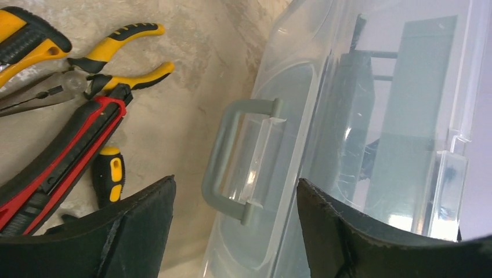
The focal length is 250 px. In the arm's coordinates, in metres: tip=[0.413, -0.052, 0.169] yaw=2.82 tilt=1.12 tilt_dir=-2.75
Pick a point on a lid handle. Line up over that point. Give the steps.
Lid handle: at (231, 208)
Where the gripper would land: (111, 150)
Gap right in the image: about 0.052 m
Gap up in the image: about -0.052 m
Image right, in the arm's axes = (cos(yaw), sin(yaw)) = (cos(2.82), sin(2.82)) = (-0.949, 0.316)
Image up, in the arm's axes = (-sin(yaw), cos(yaw)) = (-0.316, -0.949)
Move = gap right * image right + gap up * image up = 0.052 * (-0.949, 0.316) + (-0.052) * (-0.316, -0.949) = (-0.033, 0.066) m
Target = tip + move = (0.413, -0.052) + (-0.033, 0.066) = (0.380, 0.014) m
Distance to move = sqrt((-0.033)^2 + 0.066^2) = 0.074 m
Already lined up (within 0.02 m)? 0.074 >= 0.02, so no
